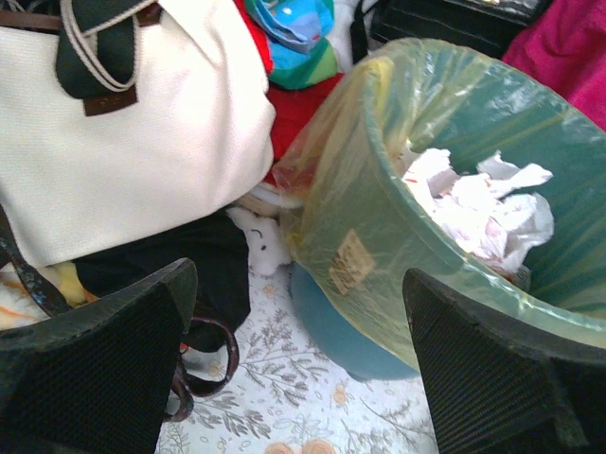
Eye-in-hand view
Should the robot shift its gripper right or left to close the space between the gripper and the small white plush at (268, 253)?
left
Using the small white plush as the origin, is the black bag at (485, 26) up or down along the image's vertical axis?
up
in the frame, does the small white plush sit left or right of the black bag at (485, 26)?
left
